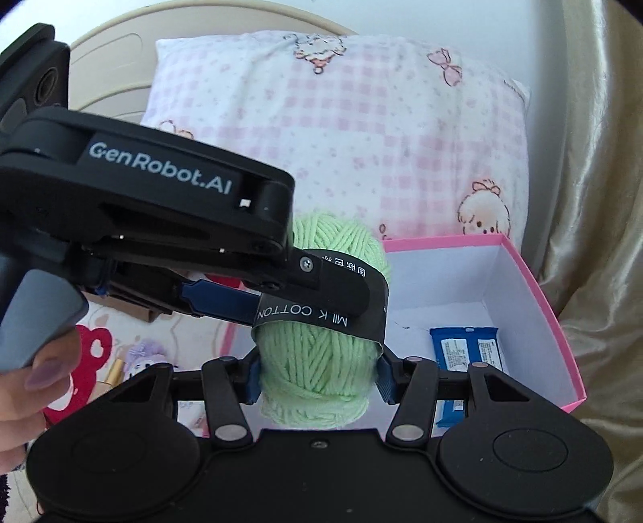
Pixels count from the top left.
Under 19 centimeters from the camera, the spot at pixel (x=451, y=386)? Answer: yep
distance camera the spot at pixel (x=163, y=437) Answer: 0.052 meters
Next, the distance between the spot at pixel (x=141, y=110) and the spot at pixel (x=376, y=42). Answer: 0.524 meters
